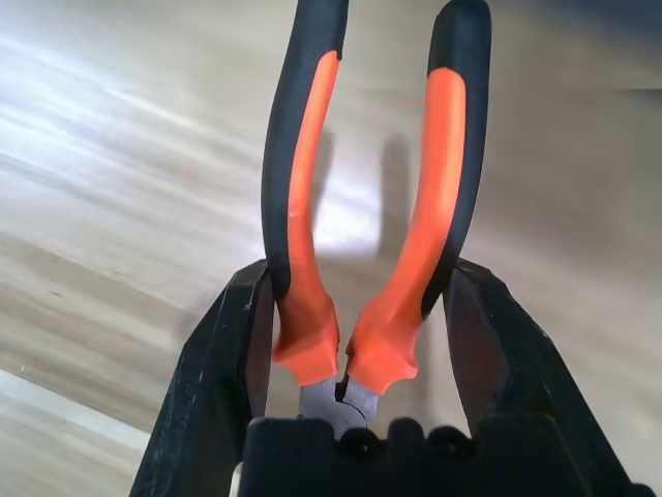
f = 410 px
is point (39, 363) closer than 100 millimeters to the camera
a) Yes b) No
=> b
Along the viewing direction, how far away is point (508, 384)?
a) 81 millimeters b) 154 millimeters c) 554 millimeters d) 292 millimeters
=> a
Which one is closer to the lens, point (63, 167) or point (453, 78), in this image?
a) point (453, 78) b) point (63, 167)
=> a
